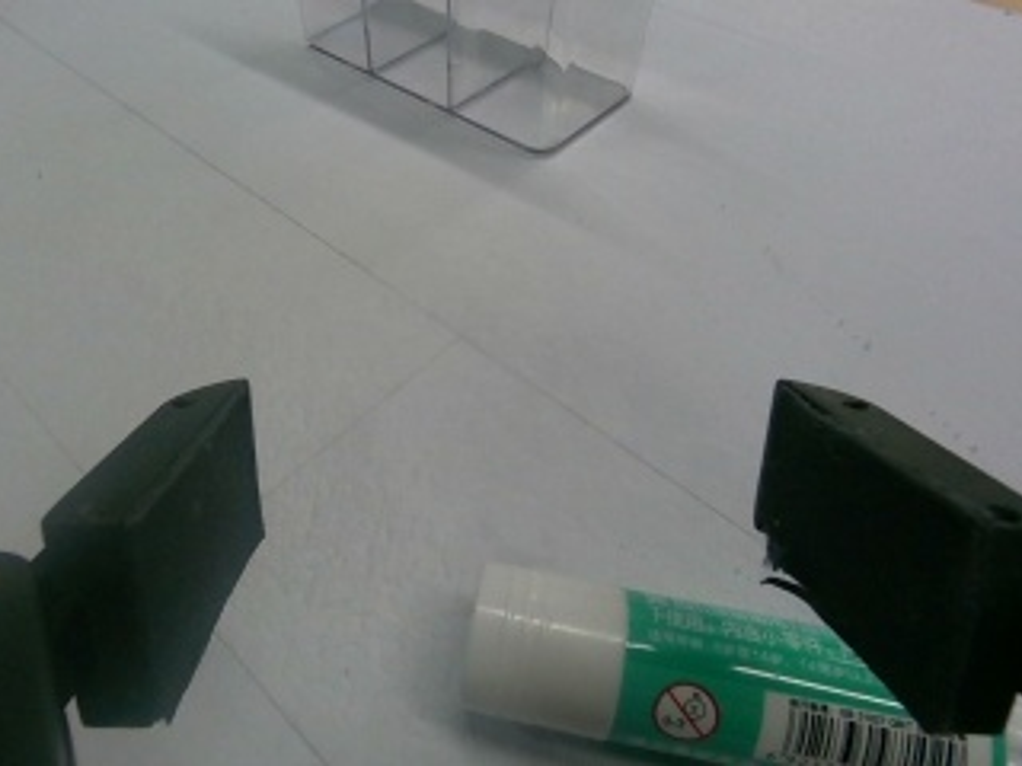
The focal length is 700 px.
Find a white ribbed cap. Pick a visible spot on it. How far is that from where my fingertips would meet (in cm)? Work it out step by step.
Where the fingertips would meet: pixel (500, 422), depth ≈ 11.2 cm
White ribbed cap: pixel (547, 623), depth ≈ 12.1 cm
Forward = object depth − fingertip depth = 12.1 − 11.2 = 0.9 cm
Right of the fingertips ≈ 0.9 cm
Down from the fingertips ≈ 3.6 cm
Total distance = √(forward² + right² + down²) = √(0.9² + 0.9² + 3.6²) = 3.8 cm
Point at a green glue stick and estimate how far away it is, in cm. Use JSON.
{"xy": [646, 671], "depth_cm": 11.5}
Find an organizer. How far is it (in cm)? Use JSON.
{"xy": [525, 65], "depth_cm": 22.0}
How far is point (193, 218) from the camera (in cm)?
22.3
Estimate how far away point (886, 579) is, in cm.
7.5
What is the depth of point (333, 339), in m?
0.192
